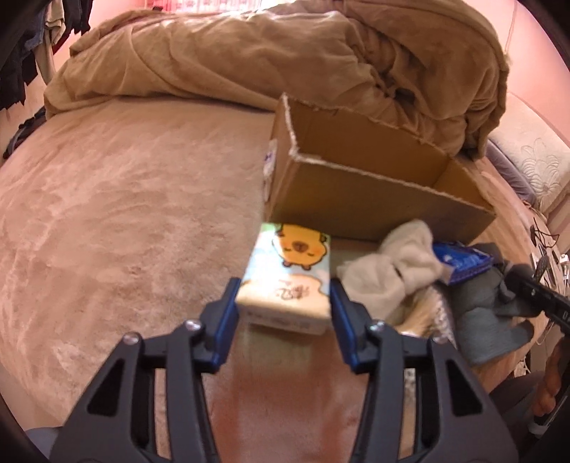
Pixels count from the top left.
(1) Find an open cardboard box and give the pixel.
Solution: column 374, row 199
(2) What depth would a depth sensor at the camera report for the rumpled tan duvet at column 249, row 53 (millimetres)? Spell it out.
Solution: two hundred fifty-five millimetres
